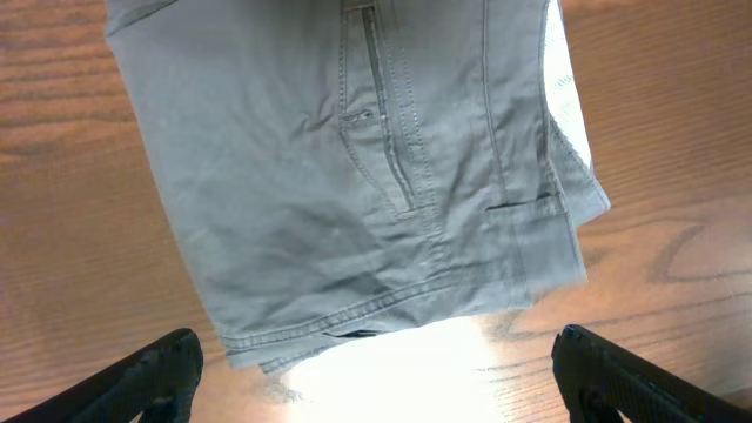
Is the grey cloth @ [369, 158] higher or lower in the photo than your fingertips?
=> higher
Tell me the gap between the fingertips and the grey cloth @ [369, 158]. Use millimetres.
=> ~188 mm
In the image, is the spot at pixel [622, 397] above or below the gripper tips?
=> below
